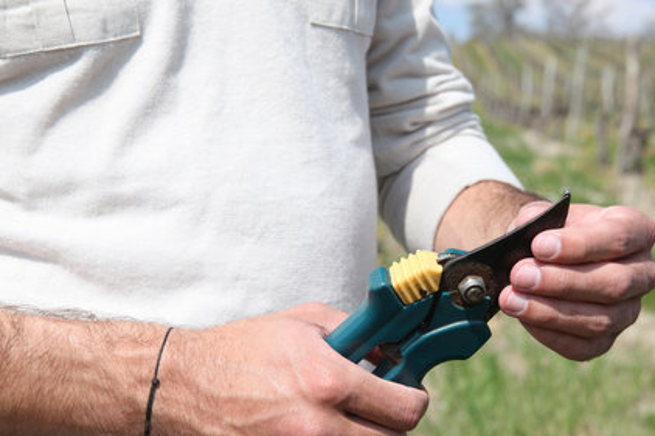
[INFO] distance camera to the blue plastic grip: 63 cm
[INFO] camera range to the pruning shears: 62 cm
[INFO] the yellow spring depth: 60 cm
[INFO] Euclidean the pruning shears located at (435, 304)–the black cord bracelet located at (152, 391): 16 cm
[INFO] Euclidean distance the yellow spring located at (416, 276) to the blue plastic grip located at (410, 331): 4 cm
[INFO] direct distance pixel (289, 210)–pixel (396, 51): 17 cm
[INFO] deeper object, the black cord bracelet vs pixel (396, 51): pixel (396, 51)
